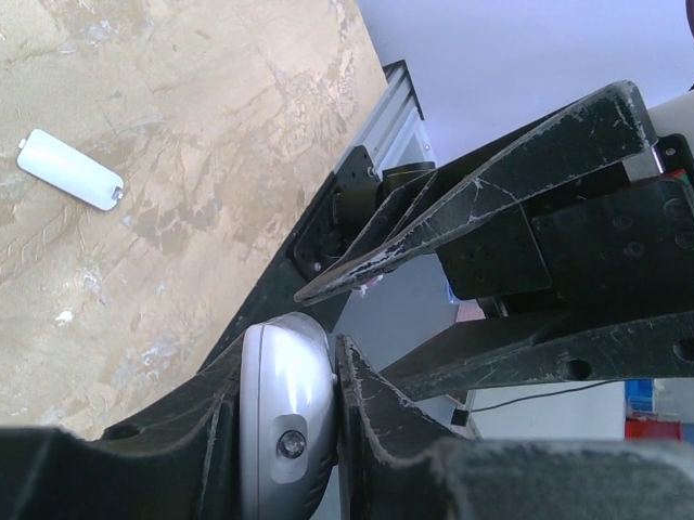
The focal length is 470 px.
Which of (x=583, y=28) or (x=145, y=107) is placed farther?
(x=583, y=28)

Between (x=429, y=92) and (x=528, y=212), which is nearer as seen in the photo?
(x=528, y=212)

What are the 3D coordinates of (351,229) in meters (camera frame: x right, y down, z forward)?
(0.004, -0.033, 0.505)

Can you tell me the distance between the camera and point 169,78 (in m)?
0.351

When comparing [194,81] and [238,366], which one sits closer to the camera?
[238,366]

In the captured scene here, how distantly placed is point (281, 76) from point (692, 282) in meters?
0.409

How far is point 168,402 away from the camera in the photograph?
0.087 m

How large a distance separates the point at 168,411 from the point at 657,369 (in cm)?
14.6

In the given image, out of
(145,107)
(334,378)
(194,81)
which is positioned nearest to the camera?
(334,378)

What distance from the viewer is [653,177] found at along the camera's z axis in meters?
0.149

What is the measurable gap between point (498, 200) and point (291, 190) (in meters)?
0.336

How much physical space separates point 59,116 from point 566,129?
28.5 cm

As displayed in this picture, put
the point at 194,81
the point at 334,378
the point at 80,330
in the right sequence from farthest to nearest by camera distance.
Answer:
the point at 194,81 → the point at 80,330 → the point at 334,378

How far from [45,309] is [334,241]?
0.300m

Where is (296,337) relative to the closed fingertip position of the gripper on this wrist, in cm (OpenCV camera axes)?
(0.4, -1.0, -5.2)

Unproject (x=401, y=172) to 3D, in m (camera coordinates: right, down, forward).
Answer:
(0.052, -0.084, 0.453)

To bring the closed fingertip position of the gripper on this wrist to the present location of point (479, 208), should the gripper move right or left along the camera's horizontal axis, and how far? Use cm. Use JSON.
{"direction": "right", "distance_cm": 5.9}

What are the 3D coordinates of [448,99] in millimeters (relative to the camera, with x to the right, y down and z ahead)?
(153, -245, 718)

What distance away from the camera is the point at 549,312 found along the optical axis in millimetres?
178

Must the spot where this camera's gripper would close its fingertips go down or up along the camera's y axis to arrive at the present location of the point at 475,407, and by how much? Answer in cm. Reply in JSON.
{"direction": "down", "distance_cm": 24.2}

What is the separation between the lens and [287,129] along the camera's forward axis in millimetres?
471

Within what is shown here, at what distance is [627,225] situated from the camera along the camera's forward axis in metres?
0.154

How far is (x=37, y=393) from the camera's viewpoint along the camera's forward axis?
0.263 meters

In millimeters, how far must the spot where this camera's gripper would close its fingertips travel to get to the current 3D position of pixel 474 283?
94

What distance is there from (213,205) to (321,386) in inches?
12.45

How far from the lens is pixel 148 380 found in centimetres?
32.4

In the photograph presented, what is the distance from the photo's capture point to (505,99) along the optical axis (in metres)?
0.684
